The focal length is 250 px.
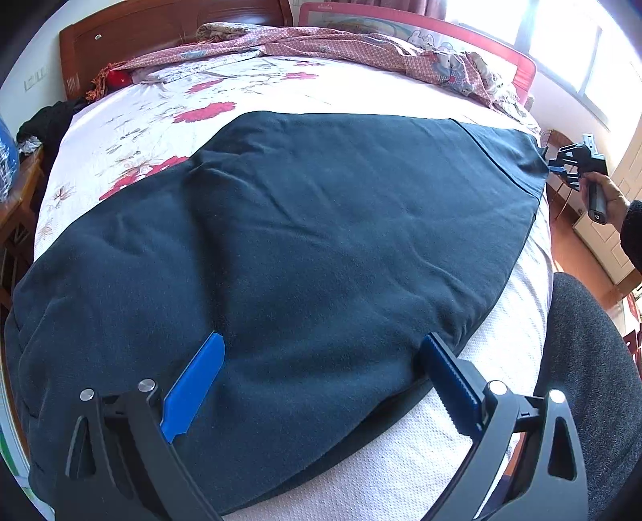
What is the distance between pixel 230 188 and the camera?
0.15 metres

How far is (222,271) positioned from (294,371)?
6.3cm

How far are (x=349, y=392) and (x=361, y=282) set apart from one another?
0.193 ft

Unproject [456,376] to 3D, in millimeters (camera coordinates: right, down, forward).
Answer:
(50, 39, 75)

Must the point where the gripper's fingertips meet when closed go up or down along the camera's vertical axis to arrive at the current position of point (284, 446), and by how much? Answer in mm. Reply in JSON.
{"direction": "down", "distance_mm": 35}

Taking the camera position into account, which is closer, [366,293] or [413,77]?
[366,293]

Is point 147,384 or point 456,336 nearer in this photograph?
point 147,384

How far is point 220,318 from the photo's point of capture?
0.11 m

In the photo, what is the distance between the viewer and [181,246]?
0.13m

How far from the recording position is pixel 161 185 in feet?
0.50

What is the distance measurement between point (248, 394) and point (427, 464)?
0.330 feet

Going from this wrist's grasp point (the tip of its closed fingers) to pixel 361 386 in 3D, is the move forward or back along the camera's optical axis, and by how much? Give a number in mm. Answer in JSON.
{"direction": "back", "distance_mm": 34}

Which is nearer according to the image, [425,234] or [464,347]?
[464,347]

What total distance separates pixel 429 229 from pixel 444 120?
245mm

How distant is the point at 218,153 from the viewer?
0.17 m

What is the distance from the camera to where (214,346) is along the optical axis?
9.5 cm

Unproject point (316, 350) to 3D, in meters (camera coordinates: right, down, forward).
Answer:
(-0.002, 0.036, 0.106)

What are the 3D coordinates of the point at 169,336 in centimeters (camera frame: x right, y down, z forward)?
(-7.1, 3.1, 9.8)

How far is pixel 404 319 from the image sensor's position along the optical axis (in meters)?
0.12

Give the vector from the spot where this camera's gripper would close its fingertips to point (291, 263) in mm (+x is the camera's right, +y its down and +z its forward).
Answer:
(-15, -38, 1)

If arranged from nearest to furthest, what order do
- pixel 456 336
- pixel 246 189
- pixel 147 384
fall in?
pixel 147 384
pixel 456 336
pixel 246 189

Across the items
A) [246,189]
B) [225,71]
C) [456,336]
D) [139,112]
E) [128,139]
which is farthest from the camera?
[225,71]

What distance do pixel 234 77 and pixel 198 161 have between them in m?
0.48

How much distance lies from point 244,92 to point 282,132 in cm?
27.1

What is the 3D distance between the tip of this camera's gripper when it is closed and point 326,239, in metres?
0.06

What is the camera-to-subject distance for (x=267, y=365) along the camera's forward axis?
101mm

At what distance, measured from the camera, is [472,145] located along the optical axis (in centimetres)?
26.4
